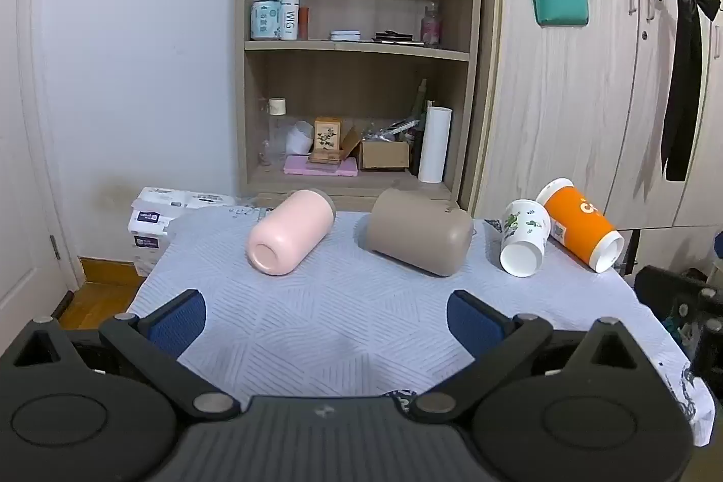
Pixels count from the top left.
To centre the white printed paper cup at (524, 238) in the photo, should the white printed paper cup at (524, 238) be slid left or right, as seen from the camera?
A: left B: right
=> A
Which is nearer the left edge of the frame, the taupe cup at (419, 230) or the orange paper cup at (580, 230)?
A: the taupe cup B: the orange paper cup
=> A
Which side of the white printed paper cup at (524, 238) is the pink cup at (291, 230) on, right or left?
A: right B: left
=> B
